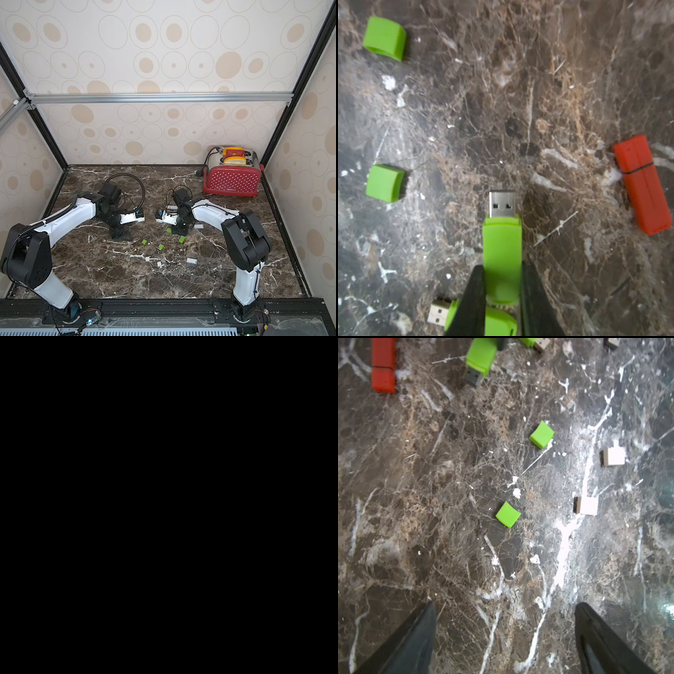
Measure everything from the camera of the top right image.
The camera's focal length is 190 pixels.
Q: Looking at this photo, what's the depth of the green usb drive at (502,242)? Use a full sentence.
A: The distance from the camera to the green usb drive at (502,242) is 87 mm.
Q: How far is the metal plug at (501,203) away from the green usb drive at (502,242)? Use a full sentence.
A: The metal plug at (501,203) and the green usb drive at (502,242) sit about 17 mm from each other.
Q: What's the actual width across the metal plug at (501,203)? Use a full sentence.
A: The physical width of the metal plug at (501,203) comes out to 12 mm.
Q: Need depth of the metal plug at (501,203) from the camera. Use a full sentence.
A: In this image, the depth of the metal plug at (501,203) is roughly 87 mm.
